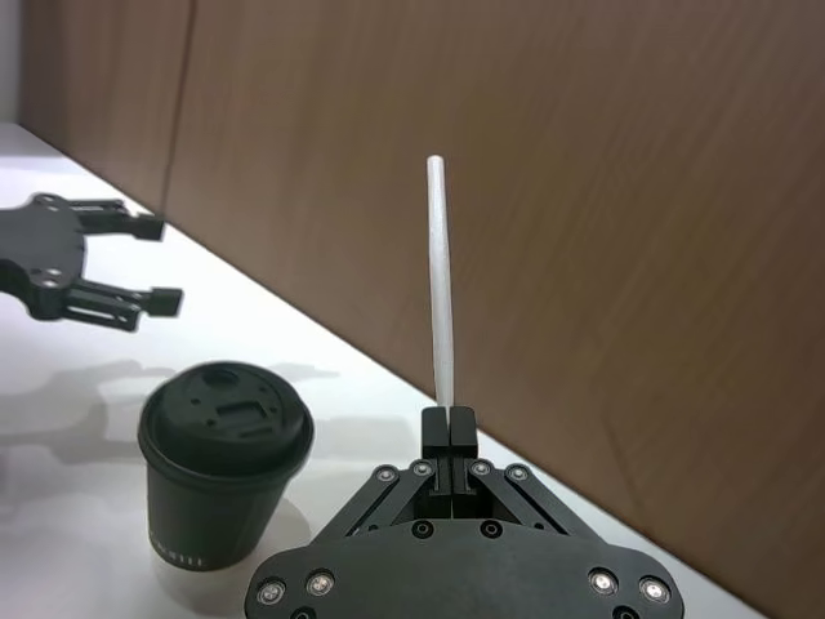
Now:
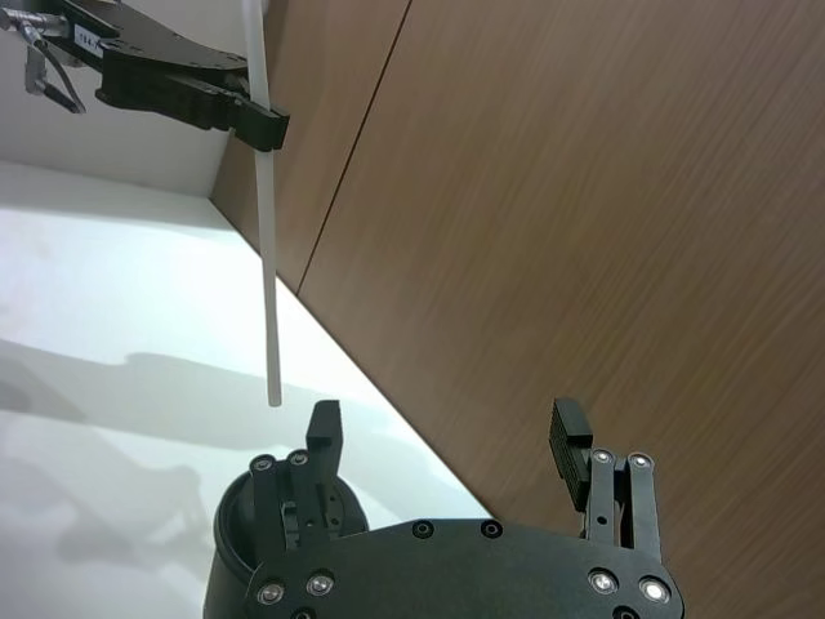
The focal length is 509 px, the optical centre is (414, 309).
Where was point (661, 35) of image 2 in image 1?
out of view
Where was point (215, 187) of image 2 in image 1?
[21, 107]
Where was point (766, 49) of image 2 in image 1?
out of view
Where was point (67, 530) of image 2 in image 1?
out of view
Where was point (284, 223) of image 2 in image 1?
[124, 137]
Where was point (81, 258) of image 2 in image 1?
out of view
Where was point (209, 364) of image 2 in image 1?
hidden
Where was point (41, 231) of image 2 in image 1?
out of view
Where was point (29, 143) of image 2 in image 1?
out of view
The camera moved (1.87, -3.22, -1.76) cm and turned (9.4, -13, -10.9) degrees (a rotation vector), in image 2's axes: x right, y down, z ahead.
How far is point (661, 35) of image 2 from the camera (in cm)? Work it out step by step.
Same point in image 1: out of view, so can't triangulate
Estimated depth ≈ 41.2 cm
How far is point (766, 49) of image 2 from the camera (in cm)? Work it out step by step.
Same point in image 1: out of view, so can't triangulate
Estimated depth ≈ 36.2 cm
